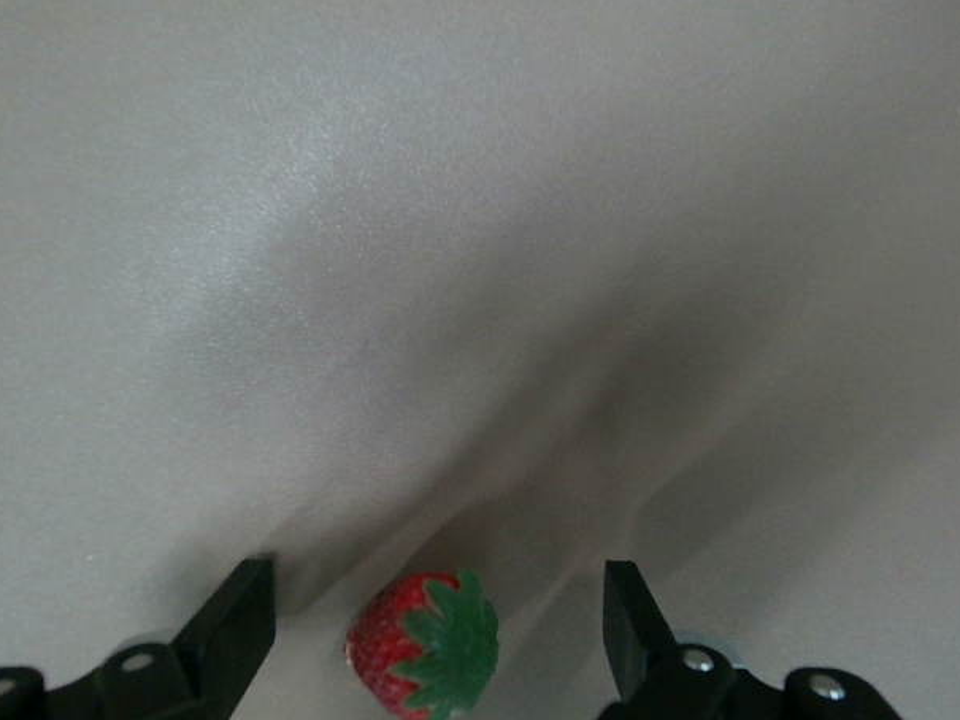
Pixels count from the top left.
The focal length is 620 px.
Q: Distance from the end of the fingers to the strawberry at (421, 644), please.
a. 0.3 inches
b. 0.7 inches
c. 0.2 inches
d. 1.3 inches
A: d
